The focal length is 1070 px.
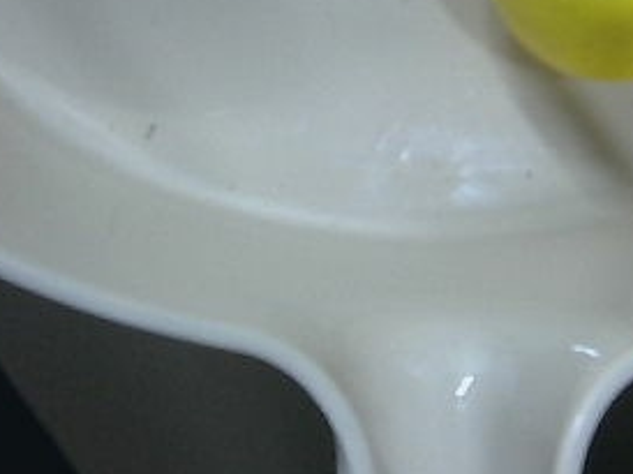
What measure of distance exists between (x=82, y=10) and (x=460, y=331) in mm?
94

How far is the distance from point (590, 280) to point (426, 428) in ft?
0.134

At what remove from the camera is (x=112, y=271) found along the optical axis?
16.2 centimetres

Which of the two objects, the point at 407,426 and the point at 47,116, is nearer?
the point at 407,426

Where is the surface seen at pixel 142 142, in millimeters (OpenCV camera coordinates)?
(-31, -17, 195)

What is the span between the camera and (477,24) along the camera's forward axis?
7.73 inches

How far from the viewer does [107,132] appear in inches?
7.69

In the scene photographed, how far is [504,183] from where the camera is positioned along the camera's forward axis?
19.3 centimetres

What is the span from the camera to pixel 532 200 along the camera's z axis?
0.191m

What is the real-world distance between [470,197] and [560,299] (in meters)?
0.033

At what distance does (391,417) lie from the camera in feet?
0.486

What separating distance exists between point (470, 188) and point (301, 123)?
33mm

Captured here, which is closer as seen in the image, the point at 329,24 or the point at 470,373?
the point at 470,373

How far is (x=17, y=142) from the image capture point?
186mm

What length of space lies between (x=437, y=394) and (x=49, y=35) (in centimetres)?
10.0

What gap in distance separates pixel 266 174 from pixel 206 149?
0.012 meters

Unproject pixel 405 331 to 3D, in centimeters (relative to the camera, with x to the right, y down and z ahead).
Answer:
(1.3, 1.4, 15.6)

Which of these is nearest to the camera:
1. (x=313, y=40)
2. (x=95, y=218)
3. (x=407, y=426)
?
(x=407, y=426)

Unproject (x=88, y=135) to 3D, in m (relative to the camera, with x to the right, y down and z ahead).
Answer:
(-0.041, -0.018, 0.195)

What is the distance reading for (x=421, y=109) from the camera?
7.74 inches

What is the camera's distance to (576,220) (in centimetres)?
18.8

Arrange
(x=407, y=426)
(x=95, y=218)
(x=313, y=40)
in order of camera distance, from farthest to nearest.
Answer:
(x=313, y=40) → (x=95, y=218) → (x=407, y=426)
